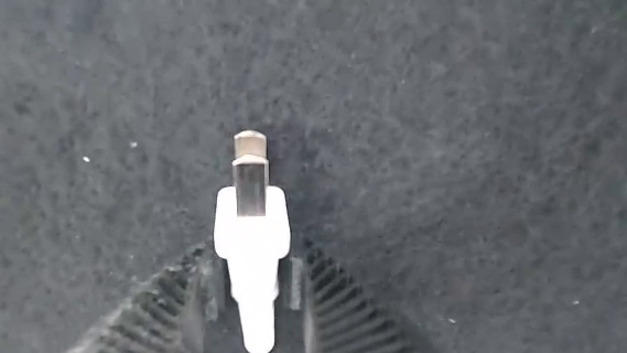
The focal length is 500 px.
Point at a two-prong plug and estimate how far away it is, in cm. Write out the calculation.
Pixel: (250, 230)
Opposite edges: (214, 242), (290, 242)
Span in pixels = 290 - 214 = 76 px
Real span ≈ 1.6 cm
Depth = focal length · real span / span in pixels = 500 · 1.6 / 76 = 10.5 cm
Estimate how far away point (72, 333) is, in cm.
12.3
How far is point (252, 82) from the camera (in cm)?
10.4
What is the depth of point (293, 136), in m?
0.107
